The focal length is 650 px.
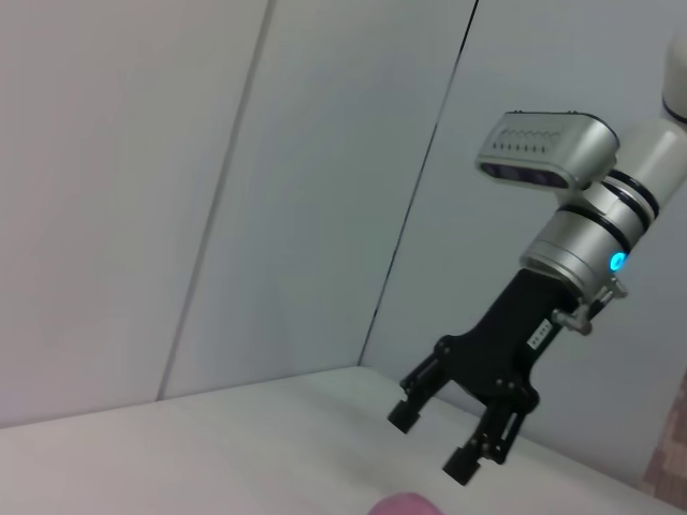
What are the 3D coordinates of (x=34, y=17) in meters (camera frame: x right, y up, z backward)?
(-0.182, 0.147, -0.399)

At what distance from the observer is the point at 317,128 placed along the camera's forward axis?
671 mm

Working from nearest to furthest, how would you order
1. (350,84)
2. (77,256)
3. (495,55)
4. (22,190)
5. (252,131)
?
(22,190) < (77,256) < (252,131) < (350,84) < (495,55)

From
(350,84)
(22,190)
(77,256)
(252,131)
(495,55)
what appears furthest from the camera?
(495,55)

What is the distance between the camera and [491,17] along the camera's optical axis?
0.868 metres

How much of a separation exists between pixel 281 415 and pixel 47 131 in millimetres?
354

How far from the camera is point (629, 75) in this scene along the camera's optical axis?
0.790 meters

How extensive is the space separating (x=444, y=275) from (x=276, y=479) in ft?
1.465

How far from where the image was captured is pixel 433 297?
89.7 cm

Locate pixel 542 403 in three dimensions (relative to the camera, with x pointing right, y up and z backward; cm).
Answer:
(26.1, -18.2, -83.4)

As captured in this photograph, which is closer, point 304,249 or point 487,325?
point 487,325

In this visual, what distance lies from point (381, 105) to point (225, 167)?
259 millimetres

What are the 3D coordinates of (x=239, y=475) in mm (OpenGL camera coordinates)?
(-74, -166, -505)

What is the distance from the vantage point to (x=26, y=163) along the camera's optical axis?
1.391ft

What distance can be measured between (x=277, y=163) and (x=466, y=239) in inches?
13.42

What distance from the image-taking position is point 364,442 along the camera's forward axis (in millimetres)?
652

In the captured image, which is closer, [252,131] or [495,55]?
[252,131]

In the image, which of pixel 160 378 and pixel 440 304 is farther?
pixel 440 304

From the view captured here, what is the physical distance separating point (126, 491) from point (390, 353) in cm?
53.4

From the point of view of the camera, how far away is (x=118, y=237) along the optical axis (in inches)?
19.81

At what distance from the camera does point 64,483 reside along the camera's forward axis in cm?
42.6

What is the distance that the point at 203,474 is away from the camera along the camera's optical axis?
19.29 inches

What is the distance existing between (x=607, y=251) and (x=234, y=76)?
1.067 ft
